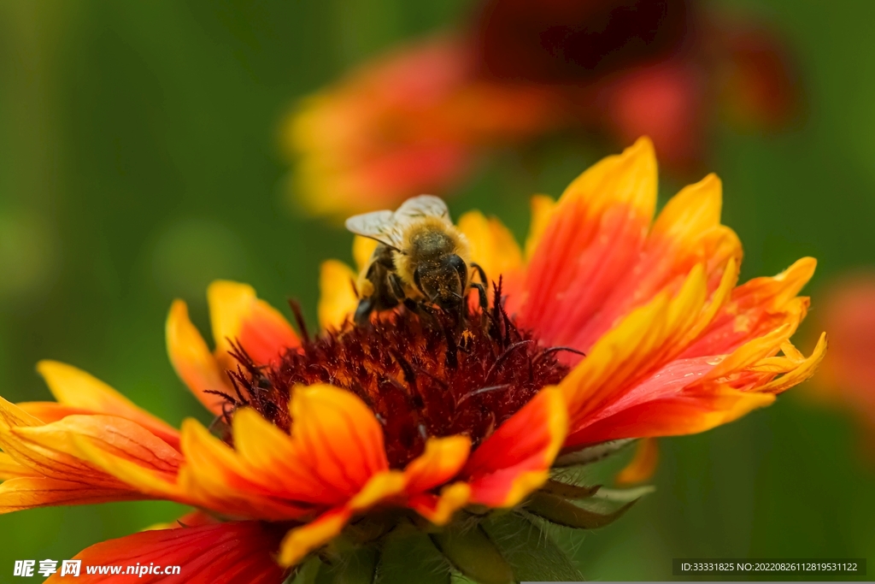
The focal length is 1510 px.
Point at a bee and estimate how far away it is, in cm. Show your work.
Pixel: (414, 259)
Edge pixels: (348, 227), (482, 271)
Size in the image = √((482 − 348)² + (271 − 227)²) = 141 px
Physical size ≈ 1.1 cm
Depth = focal length × physical size / size in the image = 1510 × 1.1 / 141 = 11.8 cm
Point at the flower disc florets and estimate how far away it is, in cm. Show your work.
Pixel: (412, 375)
Edge pixels: (236, 384), (567, 368)
Size in the image = √((567 − 236)² + (384 − 368)²) = 331 px
Physical size ≈ 2.4 cm
Depth = focal length × physical size / size in the image = 1510 × 2.4 / 331 = 10.9 cm
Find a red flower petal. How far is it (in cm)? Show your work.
Pixel: (590, 244)
Edge pixels: (540, 336), (648, 140)
Size in the image = √((648 − 540)² + (336 − 140)²) = 224 px
Physical size ≈ 1.9 cm
Depth = focal length × physical size / size in the image = 1510 × 1.9 / 224 = 12.8 cm
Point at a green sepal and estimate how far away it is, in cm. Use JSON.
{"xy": [571, 512], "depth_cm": 10.0}
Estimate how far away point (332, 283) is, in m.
0.138
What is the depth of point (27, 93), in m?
0.165
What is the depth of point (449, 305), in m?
0.112
